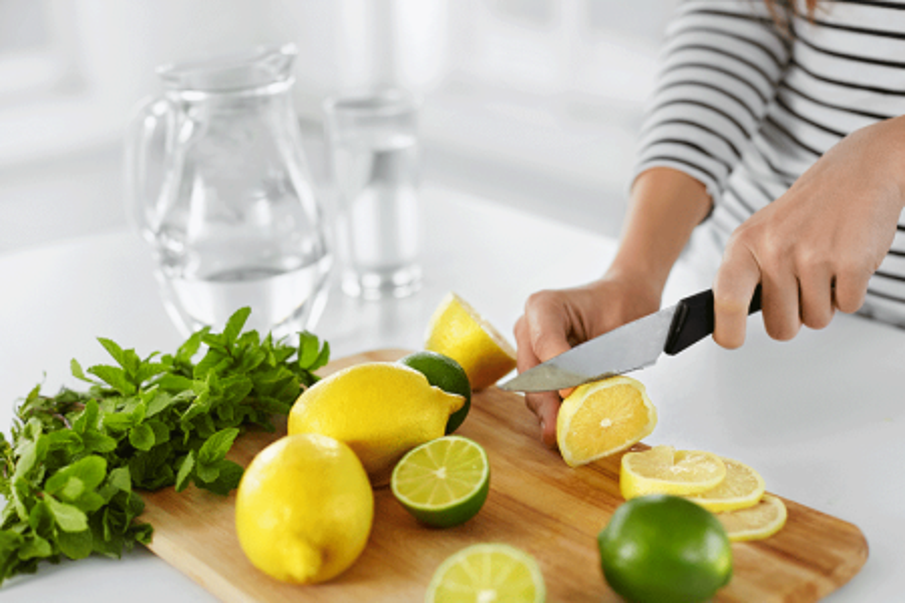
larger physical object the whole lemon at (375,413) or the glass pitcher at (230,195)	glass pitcher
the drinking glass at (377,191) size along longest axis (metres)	0.164
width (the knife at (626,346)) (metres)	0.026
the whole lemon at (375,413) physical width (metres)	0.069
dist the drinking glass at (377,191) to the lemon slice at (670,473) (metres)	0.433
